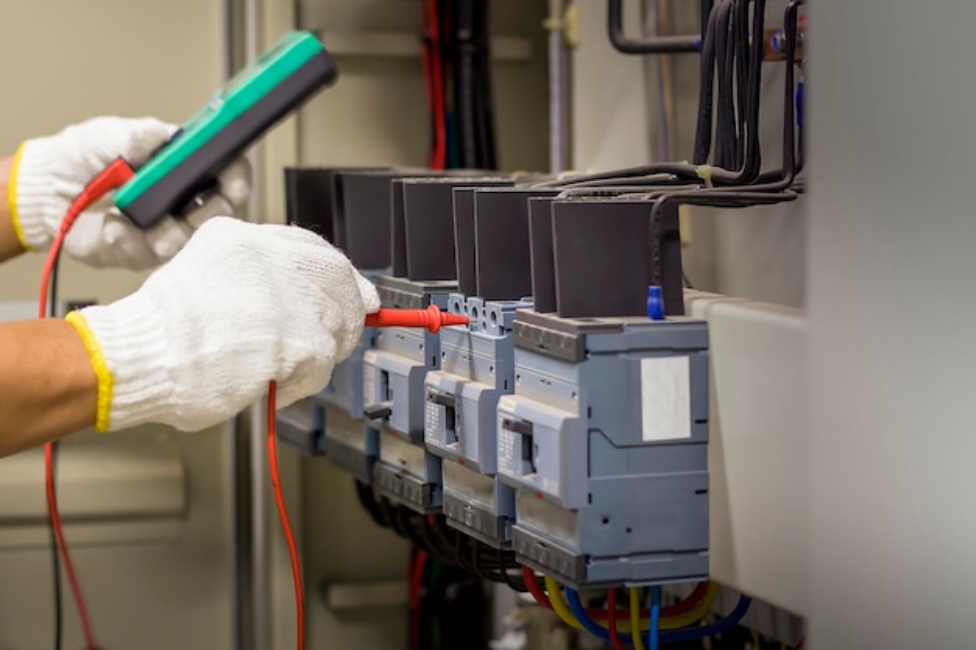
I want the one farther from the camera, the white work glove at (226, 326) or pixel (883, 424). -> The white work glove at (226, 326).
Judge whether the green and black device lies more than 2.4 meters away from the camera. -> No
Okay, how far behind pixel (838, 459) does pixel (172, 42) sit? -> Pixel (172, 42) is 0.75 meters farther back.
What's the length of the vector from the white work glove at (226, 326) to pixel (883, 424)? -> About 0.36 meters.
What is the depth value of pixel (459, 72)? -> 1.81 meters, roughly.
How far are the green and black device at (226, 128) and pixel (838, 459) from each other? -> Just about 0.57 meters.
